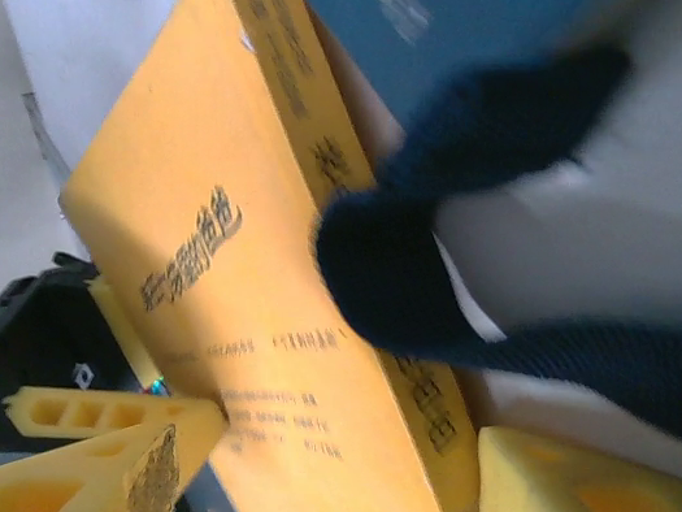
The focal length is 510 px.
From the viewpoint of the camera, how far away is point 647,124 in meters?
0.058

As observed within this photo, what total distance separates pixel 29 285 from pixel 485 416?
0.660ft

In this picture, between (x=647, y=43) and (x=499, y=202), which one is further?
(x=499, y=202)

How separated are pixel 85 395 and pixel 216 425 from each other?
0.143 feet

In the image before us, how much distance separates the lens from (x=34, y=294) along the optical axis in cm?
20.5

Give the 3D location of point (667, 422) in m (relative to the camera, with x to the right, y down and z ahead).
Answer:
(0.038, 0.020, 0.061)

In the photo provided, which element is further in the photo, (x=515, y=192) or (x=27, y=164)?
(x=27, y=164)

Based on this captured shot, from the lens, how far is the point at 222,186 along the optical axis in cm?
10.5

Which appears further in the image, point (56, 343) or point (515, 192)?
point (56, 343)

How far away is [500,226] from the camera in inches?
3.14

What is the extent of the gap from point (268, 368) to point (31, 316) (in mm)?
129

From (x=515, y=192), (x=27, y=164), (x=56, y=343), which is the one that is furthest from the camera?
(x=27, y=164)

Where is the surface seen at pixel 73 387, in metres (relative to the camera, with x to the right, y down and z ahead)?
(-0.113, 0.056, 0.208)

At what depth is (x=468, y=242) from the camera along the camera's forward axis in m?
0.086

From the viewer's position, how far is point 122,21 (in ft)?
0.621

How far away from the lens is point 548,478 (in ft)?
0.233

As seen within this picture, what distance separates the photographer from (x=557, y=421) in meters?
0.086

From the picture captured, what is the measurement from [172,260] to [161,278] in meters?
0.016

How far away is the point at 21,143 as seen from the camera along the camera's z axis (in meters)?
0.541

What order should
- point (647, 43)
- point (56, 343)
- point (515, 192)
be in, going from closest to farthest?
point (647, 43), point (515, 192), point (56, 343)

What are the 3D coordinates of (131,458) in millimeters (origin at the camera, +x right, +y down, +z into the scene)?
(-31, 30, 73)

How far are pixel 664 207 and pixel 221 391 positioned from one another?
0.132 m

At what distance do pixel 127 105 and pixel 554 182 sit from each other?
0.102 metres
